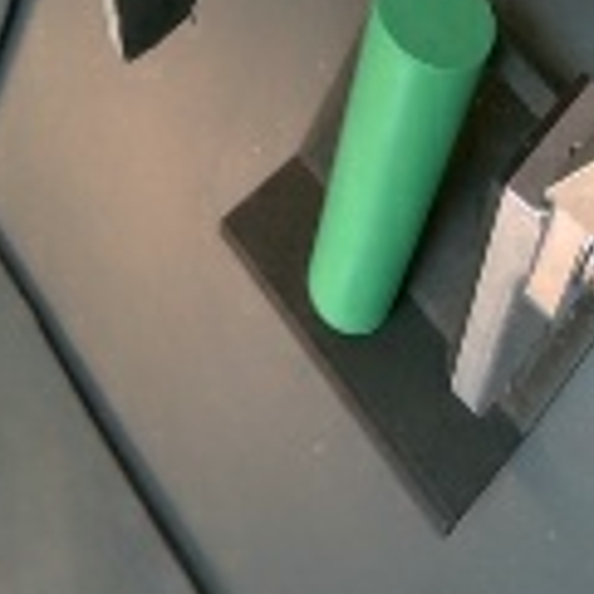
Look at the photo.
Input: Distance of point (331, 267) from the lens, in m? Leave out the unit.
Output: 0.259
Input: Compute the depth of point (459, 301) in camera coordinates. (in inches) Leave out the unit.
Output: 11.0
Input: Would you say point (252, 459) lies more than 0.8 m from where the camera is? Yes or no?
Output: No.
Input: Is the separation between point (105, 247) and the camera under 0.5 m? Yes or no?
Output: Yes.
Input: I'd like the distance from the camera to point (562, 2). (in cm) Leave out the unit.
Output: 26.0
